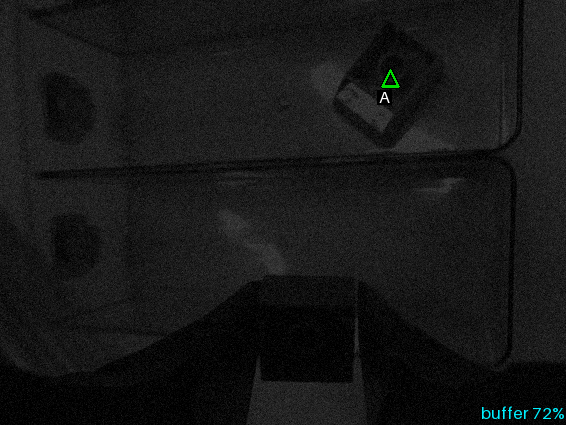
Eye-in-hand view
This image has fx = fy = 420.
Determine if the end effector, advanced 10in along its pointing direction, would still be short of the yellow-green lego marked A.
No
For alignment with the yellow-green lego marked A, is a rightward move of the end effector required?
Yes
